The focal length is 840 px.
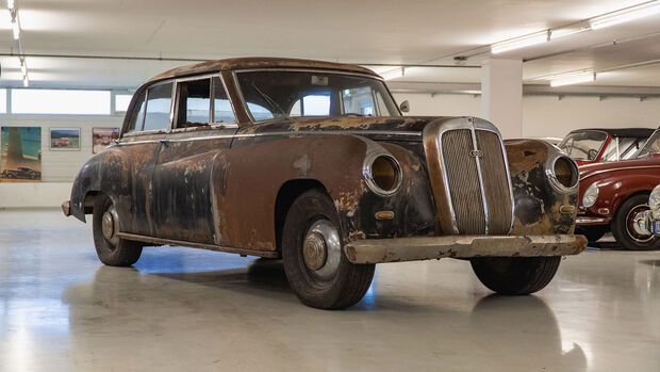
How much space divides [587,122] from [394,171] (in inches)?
950

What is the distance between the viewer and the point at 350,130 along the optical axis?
5297 mm

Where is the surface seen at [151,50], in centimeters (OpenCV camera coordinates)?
(-392, -297, 1839)

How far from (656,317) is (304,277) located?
2.16m

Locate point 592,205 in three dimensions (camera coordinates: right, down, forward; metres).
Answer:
(3.09, 0.23, 9.86)

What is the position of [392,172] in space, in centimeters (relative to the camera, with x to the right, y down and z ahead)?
(36, -8, 489)

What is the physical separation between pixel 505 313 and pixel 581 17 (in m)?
10.6

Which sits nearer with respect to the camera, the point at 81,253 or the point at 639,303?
the point at 639,303

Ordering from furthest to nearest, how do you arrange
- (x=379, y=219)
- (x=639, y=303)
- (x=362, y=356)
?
(x=639, y=303) → (x=379, y=219) → (x=362, y=356)

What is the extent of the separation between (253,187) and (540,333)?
205cm

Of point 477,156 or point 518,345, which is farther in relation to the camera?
point 477,156

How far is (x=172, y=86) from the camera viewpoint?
6.80 m

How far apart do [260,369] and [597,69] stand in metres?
20.0

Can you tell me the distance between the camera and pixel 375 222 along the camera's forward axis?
4.74 meters

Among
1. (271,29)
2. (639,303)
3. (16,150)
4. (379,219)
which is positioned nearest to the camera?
(379,219)

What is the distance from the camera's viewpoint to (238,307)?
17.4ft

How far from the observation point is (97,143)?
25.6m

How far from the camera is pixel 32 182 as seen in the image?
2439cm

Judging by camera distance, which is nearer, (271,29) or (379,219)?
(379,219)

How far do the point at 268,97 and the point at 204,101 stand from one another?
58cm

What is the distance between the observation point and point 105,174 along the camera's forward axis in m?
7.36

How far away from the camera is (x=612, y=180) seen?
9898 millimetres

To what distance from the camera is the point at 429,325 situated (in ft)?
15.5
